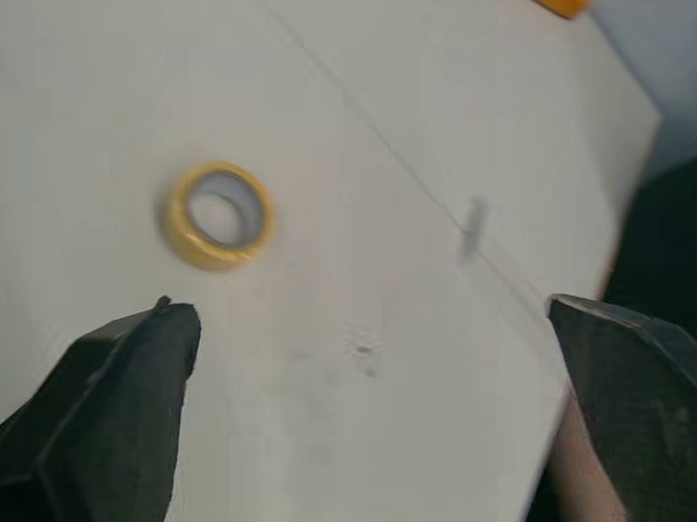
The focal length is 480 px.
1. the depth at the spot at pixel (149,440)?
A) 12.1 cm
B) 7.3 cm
B
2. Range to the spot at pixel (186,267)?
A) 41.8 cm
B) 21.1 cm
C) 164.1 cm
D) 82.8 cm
B
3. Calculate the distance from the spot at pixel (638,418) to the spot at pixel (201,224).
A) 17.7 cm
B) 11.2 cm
A
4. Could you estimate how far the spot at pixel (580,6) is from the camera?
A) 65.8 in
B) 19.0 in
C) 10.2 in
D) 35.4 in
B
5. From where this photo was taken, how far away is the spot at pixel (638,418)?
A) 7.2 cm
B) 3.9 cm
A
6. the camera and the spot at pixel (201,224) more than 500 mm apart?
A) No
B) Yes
A
